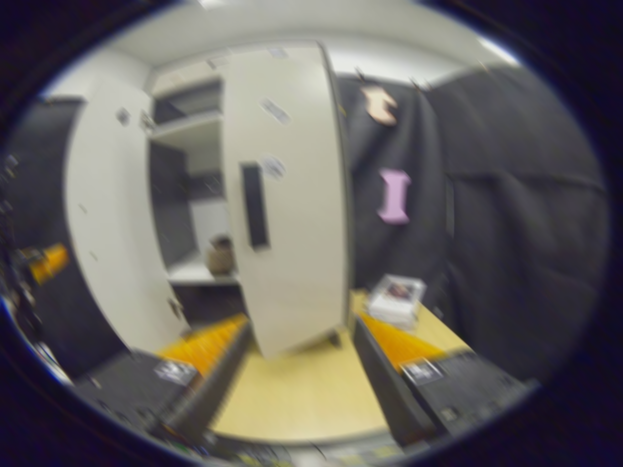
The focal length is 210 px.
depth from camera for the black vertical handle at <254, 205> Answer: Roughly 0.340 m.
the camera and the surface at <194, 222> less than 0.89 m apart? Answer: Yep.
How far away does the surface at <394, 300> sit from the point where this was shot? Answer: Roughly 0.691 m.
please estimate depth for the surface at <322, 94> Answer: Roughly 0.376 m.
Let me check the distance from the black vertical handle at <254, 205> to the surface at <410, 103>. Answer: Roughly 1.259 m.
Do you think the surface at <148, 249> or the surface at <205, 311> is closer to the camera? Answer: The surface at <148, 249>.
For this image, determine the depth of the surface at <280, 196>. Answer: Roughly 0.382 m.
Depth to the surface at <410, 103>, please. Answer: Roughly 0.917 m.
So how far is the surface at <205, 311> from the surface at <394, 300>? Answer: Roughly 0.678 m.
